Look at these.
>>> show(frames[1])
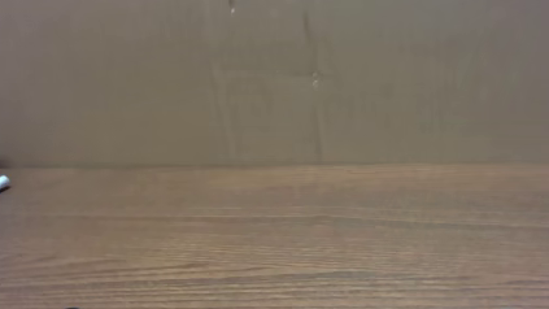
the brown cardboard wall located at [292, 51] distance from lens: 59.0 cm
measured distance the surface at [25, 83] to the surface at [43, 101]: 4.0 cm
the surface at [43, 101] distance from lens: 73.2 cm
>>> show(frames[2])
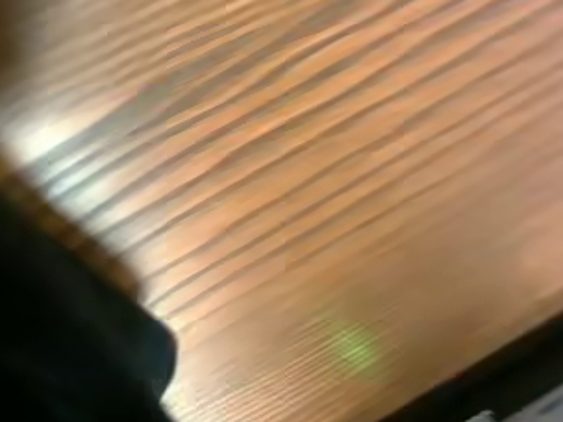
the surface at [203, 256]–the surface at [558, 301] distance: 21.8 cm
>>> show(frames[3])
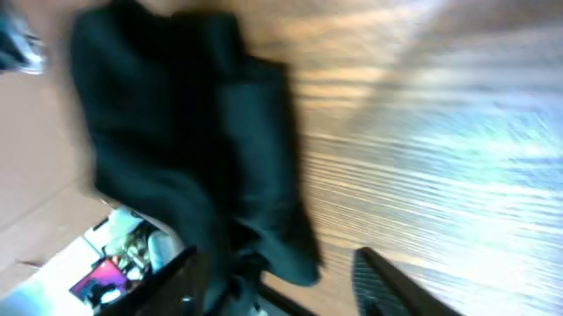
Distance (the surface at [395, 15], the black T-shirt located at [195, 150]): 12.0 cm
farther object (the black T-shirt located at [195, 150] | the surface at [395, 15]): the black T-shirt located at [195, 150]
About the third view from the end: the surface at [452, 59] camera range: 54.2 cm
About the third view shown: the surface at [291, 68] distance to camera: 16.0 cm
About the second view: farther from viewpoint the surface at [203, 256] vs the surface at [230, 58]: the surface at [203, 256]
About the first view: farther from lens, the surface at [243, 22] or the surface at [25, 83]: the surface at [25, 83]
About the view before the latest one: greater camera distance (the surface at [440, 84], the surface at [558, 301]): the surface at [558, 301]
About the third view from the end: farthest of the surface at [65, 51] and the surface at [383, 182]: the surface at [65, 51]
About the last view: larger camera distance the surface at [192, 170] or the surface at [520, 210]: the surface at [192, 170]
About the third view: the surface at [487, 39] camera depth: 9.8 cm
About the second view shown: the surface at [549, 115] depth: 21.5 cm
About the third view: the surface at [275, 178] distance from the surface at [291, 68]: 6.9 cm
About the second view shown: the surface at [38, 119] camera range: 11.1 cm
